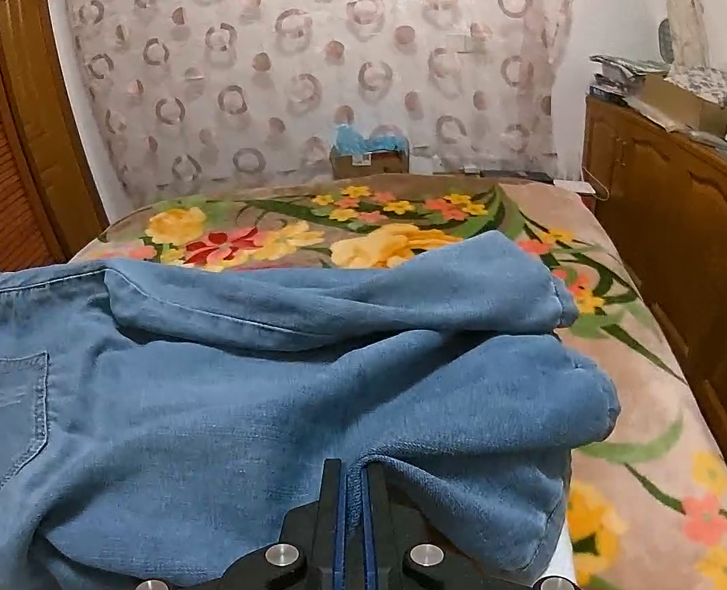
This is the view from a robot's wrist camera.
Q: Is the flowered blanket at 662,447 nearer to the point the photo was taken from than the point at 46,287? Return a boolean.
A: false
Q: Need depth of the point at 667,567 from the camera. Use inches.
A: around 12.1 inches
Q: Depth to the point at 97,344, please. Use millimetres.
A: around 235 millimetres
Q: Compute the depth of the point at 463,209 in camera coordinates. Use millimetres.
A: around 1095 millimetres
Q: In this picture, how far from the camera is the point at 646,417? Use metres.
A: around 0.479 metres
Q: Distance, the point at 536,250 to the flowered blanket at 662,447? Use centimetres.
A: around 52.6 centimetres
